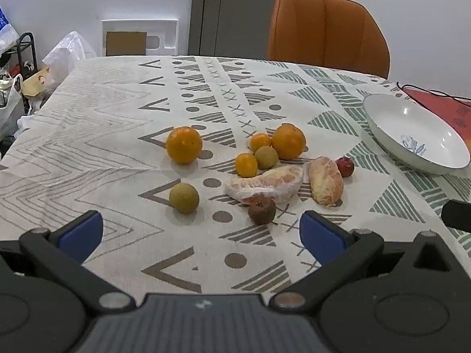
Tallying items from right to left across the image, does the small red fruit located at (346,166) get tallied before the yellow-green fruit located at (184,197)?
Yes
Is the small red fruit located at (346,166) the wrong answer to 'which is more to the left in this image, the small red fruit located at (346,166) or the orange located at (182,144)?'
Yes
